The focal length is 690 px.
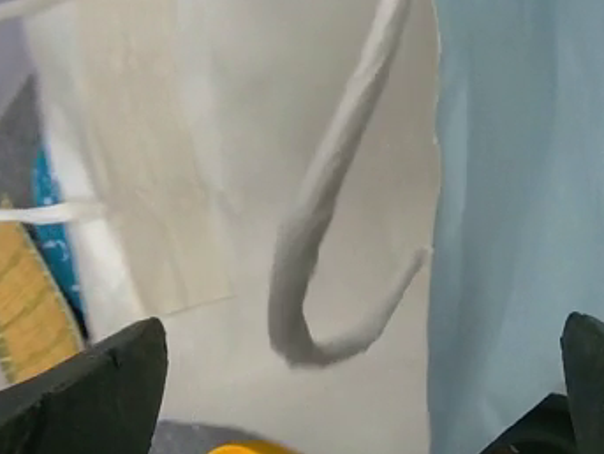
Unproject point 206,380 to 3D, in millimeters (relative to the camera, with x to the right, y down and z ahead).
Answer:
(-30, 49, 222)

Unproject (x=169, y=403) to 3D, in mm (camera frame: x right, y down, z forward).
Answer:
(-40, 55, 217)

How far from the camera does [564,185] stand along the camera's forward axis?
0.803 ft

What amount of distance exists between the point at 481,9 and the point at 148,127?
13.6 centimetres

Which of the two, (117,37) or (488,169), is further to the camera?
(117,37)

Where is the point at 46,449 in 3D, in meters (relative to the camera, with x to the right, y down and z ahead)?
(-0.035, 0.031, 0.098)

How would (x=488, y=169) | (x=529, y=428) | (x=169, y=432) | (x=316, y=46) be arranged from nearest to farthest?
(x=488, y=169) → (x=529, y=428) → (x=316, y=46) → (x=169, y=432)

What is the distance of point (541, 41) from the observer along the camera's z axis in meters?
0.221

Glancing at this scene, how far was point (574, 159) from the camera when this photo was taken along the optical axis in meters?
0.254

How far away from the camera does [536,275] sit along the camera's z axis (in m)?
0.224

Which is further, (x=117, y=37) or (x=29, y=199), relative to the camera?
(x=29, y=199)

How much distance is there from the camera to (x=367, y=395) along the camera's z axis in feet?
0.618

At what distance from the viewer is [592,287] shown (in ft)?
0.861

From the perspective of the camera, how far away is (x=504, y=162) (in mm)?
188

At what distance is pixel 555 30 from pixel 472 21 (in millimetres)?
88

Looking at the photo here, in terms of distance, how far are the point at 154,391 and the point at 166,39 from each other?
0.537ft

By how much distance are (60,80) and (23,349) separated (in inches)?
22.45

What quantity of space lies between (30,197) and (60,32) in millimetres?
522

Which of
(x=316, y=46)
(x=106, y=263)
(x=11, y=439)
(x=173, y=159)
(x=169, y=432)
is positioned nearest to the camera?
(x=11, y=439)

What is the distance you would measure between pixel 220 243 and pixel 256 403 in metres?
0.079

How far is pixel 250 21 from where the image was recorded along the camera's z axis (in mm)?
290

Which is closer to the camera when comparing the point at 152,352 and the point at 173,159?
the point at 152,352

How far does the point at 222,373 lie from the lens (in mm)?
223
